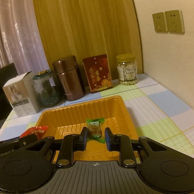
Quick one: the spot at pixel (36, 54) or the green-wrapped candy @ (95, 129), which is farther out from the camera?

The spot at pixel (36, 54).

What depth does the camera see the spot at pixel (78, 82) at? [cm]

48.9 centimeters or so.

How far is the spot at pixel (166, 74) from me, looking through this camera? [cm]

The depth is 41.5 centimeters.

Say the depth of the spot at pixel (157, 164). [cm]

Depth: 4.8 centimeters.

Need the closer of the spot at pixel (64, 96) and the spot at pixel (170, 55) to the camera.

The spot at pixel (170, 55) is in front.

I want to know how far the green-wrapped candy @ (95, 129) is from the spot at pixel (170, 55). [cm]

That's roughly 42.0 centimeters.

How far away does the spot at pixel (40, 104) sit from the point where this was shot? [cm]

Estimated at 51.8 centimeters.

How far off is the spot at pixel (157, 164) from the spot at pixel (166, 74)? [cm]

47.7 centimeters

